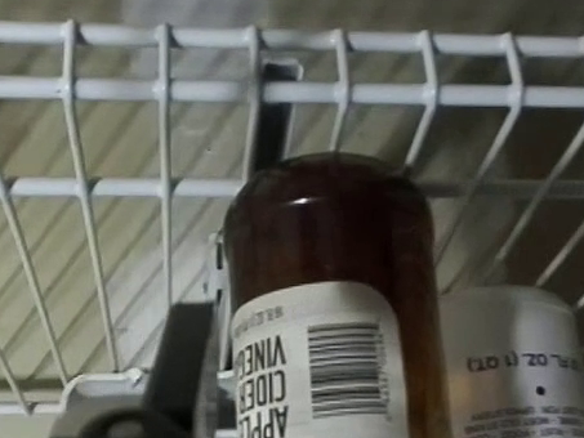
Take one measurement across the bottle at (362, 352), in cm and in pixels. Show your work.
Physical size ~ 5.7 cm
Edge pixels: (234, 363), (440, 346)
Apparent size = sqrt((440 - 234)**2 + (363 - 346)**2) = 207 px
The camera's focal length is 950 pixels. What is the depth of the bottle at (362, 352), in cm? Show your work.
Distance from the camera = focal length * physical size / apparent size = 950 * 5.7 / 207 = 26.2 cm
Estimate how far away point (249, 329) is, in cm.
26.1
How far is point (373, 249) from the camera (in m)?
0.262
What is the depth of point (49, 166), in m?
0.624
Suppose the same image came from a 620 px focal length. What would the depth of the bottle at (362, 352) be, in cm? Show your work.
Distance from the camera = focal length * physical size / apparent size = 620 * 5.7 / 207 = 17.1 cm
